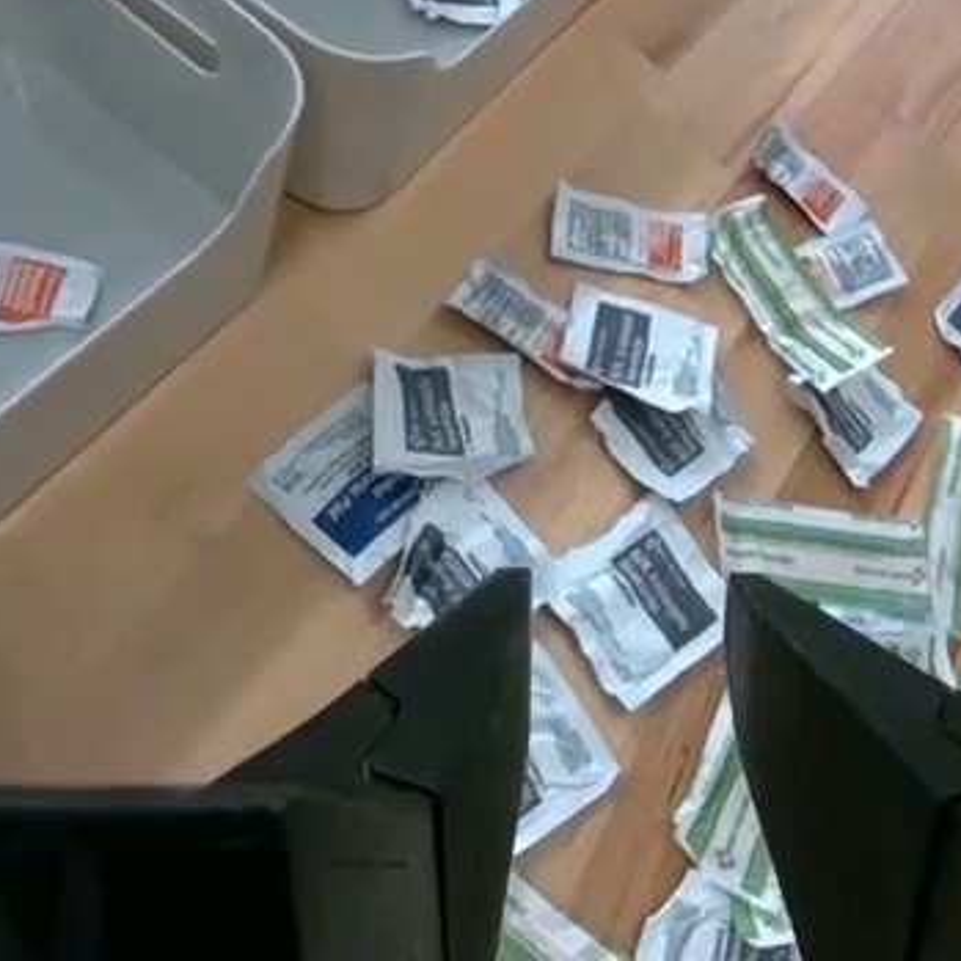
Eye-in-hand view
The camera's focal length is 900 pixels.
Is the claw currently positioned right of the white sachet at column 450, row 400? Yes.
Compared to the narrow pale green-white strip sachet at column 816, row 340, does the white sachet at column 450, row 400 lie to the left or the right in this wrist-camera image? Left.
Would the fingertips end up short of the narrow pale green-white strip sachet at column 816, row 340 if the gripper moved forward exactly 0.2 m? Yes.
